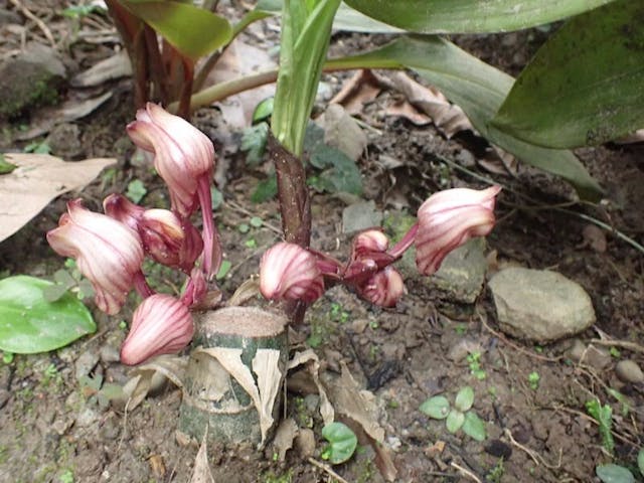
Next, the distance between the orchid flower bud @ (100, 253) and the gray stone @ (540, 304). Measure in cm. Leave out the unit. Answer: 21.1
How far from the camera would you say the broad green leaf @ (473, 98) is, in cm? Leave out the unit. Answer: 48.2
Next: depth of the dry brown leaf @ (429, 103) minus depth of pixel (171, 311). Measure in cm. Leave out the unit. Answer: 20.0
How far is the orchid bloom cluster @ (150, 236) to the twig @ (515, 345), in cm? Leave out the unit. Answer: 18.4
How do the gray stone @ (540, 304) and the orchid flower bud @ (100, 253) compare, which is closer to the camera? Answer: orchid flower bud
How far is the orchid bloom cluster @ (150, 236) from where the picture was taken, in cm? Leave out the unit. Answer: 37.8
